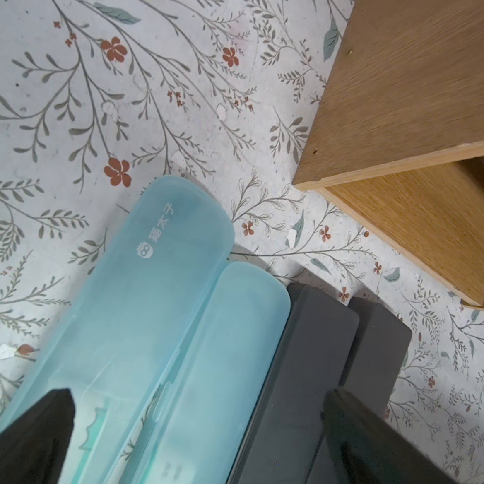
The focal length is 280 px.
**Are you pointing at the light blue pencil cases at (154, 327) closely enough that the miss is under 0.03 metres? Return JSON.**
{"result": false}

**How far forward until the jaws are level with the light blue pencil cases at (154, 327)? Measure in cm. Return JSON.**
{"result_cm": 8.8}

